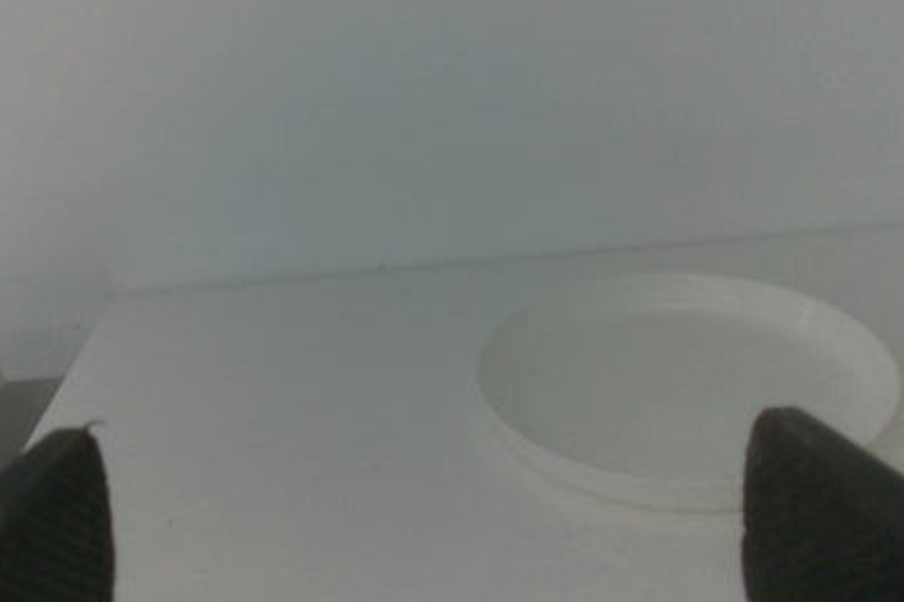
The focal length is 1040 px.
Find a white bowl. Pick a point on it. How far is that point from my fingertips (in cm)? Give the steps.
Where the fingertips would meet: pixel (437, 482), depth ≈ 11.9 cm
White bowl: pixel (636, 368), depth ≈ 51.0 cm
Forward = object depth - fingertip depth = 51.0 - 11.9 = 39.1 cm
Right of the fingertips ≈ 10.9 cm
Down from the fingertips ≈ 3.8 cm
Distance = √(forward² + right² + down²) = √(39.1² + 10.9² + 3.8²) = 40.8 cm
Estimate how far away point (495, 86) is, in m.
0.61
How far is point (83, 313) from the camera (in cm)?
66.9
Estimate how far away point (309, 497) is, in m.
0.44
